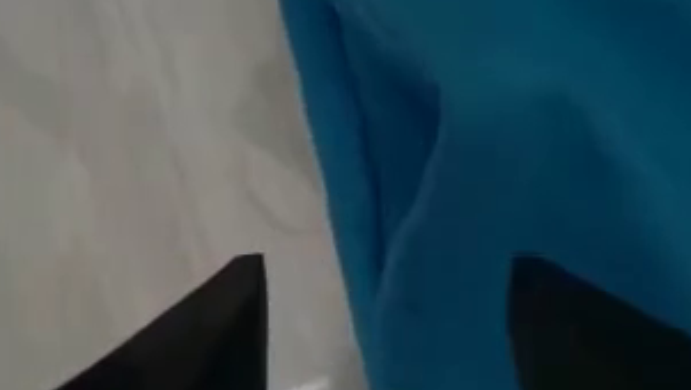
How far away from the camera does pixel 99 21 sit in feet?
0.62

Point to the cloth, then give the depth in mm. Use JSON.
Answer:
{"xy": [680, 40], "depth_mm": 164}

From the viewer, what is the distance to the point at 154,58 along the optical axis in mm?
183

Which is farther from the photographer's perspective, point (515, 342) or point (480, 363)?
point (480, 363)

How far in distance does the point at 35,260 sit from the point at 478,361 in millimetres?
101

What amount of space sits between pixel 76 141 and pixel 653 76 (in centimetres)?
13.3

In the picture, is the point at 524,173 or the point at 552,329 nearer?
the point at 552,329

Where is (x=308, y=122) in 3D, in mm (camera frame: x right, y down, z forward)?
(-8, -16, 164)

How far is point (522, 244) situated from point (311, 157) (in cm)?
5.0

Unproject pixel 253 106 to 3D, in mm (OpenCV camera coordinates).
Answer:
(-22, -21, 175)

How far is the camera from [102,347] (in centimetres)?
16.0

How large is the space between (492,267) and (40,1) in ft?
0.45

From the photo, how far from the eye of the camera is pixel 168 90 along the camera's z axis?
17.9 cm

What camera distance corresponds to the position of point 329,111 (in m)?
0.16

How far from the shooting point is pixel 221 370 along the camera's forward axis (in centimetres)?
7.6

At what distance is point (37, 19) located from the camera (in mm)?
191

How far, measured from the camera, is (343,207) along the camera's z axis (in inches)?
6.13

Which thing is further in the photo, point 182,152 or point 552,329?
point 182,152
